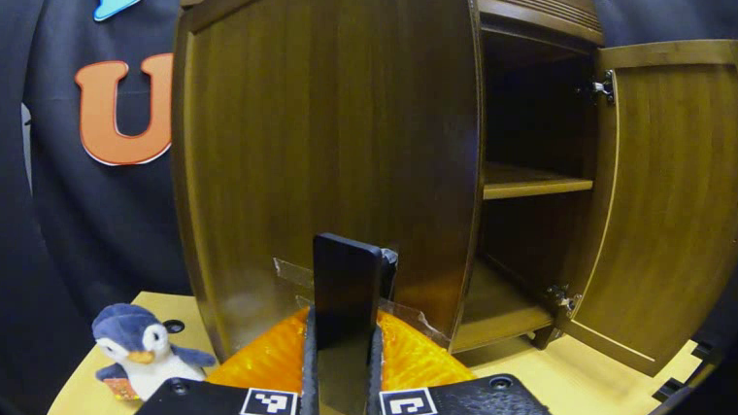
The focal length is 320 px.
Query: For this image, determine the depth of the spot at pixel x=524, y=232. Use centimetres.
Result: ~55 cm
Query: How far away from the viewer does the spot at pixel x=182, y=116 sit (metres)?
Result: ~0.23 m
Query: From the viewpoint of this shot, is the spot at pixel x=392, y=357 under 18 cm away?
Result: Yes
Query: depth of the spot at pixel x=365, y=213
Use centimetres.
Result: ~16 cm
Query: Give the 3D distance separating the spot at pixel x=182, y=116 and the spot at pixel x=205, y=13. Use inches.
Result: ~4 in
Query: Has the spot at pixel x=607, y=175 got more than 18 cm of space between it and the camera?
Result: Yes
